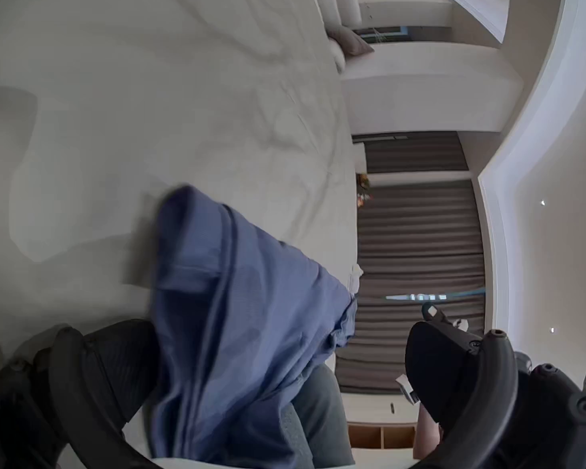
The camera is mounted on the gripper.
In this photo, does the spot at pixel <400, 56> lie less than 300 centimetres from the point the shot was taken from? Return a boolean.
True
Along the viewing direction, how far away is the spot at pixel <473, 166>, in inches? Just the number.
111.2
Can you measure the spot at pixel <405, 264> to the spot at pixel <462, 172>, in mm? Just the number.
1887
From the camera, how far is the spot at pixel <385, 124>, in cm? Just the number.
214.7
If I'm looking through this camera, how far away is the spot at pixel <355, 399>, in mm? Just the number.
2701
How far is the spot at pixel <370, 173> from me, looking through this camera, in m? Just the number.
3.572
